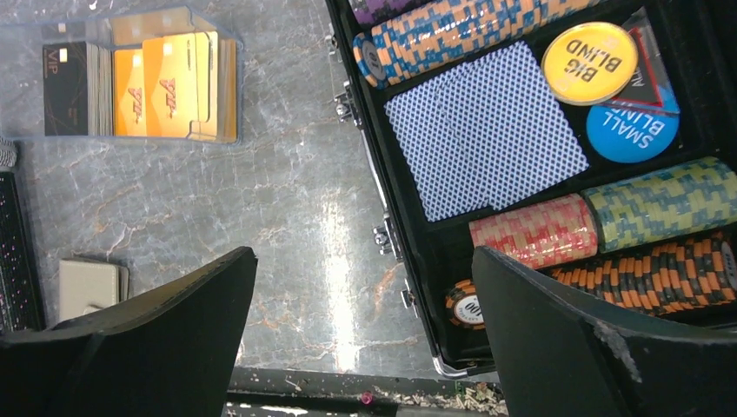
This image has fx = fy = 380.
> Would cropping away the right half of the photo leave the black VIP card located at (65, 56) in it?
yes
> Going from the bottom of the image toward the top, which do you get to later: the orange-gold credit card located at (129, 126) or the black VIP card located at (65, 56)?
the black VIP card
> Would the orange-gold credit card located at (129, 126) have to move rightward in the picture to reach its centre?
yes
